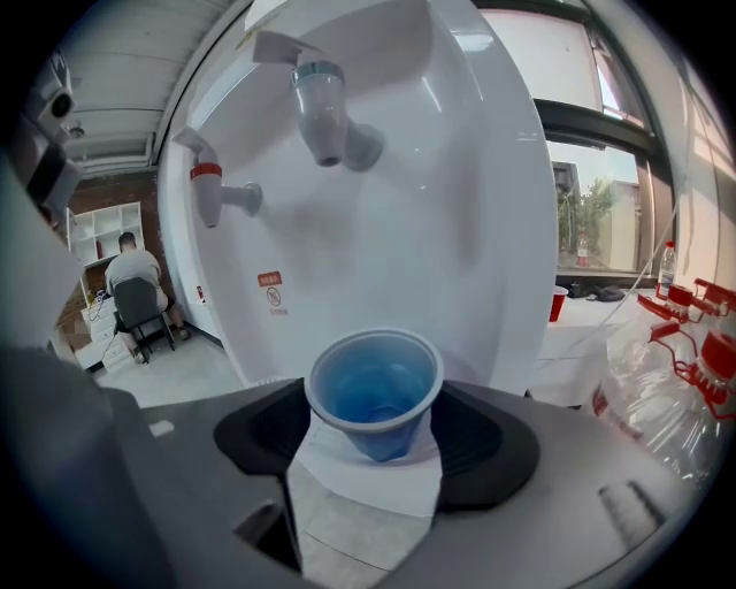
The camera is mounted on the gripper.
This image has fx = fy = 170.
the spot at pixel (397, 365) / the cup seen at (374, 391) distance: 2.6cm.
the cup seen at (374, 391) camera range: 10.7cm.
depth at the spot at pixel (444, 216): 8.4cm.
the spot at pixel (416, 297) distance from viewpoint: 10.3cm.
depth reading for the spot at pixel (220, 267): 14.5cm.
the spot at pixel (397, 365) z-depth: 10.1cm.
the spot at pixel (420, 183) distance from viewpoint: 8.3cm.
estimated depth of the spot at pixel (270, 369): 18.2cm.
